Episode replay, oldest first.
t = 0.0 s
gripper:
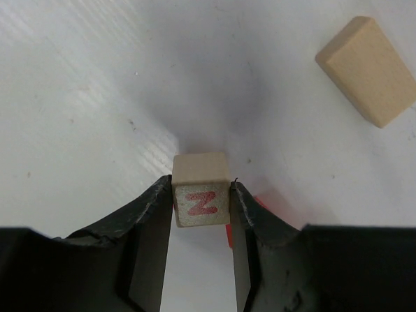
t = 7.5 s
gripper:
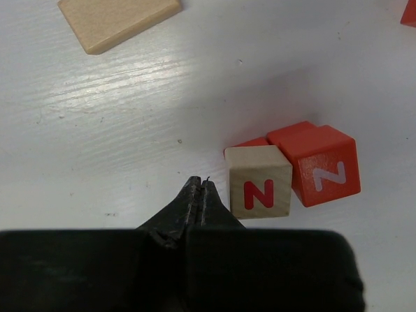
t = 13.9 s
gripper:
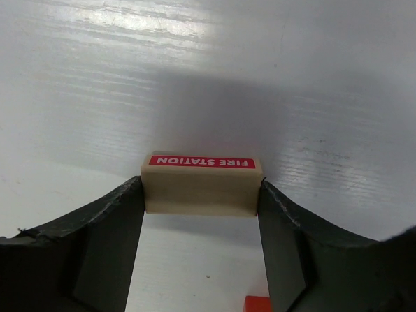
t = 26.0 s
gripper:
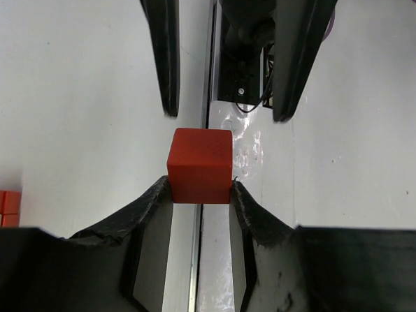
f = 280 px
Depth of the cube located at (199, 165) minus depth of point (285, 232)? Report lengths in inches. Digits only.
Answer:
2.0
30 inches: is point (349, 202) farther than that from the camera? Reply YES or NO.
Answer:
NO
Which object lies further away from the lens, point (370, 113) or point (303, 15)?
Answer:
point (370, 113)
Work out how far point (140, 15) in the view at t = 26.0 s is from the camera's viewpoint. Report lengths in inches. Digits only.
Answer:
18.1
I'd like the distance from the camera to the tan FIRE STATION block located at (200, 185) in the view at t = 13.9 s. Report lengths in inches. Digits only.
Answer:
5.3
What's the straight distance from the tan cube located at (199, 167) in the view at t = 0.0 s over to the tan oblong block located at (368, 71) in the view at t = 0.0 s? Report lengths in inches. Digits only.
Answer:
4.1
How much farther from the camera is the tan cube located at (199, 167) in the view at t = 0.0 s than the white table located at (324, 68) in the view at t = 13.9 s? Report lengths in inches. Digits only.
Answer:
1.0
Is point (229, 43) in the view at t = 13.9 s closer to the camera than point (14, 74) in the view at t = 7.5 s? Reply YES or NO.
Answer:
YES
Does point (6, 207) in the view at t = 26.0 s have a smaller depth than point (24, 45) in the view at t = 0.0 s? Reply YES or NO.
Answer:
NO
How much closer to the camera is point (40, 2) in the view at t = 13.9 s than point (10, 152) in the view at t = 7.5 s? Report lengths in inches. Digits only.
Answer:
2.6
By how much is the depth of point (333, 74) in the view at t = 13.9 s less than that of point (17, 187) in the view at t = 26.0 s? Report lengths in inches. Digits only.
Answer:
10.1
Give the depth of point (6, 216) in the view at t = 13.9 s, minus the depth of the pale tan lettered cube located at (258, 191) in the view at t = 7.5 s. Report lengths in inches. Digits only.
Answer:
1.7
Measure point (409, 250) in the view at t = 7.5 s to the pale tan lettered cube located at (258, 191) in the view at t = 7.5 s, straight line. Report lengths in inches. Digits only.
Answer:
6.9
